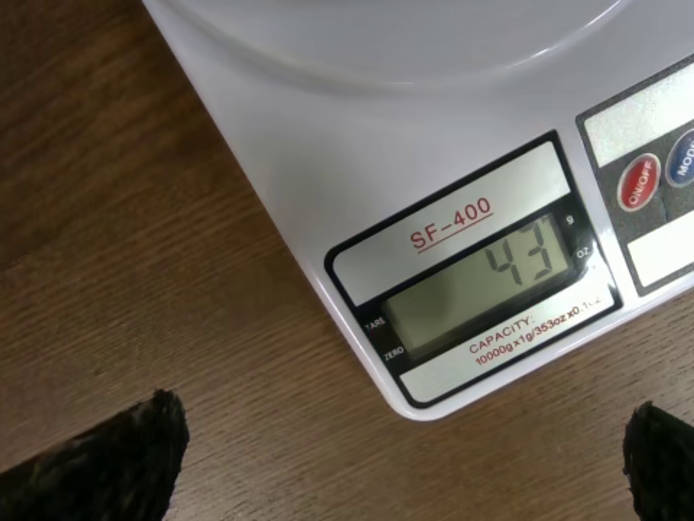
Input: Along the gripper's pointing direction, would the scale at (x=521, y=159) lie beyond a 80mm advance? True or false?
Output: false
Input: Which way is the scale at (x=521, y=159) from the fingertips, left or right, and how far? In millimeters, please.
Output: For the scale at (x=521, y=159): 28mm to the right.
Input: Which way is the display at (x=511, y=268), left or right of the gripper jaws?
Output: The display at (x=511, y=268)? right.
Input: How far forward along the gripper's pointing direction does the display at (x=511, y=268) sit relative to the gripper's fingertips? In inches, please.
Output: 1.7in more.
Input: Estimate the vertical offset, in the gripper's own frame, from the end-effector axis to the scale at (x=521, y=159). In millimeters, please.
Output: It's 43mm up.
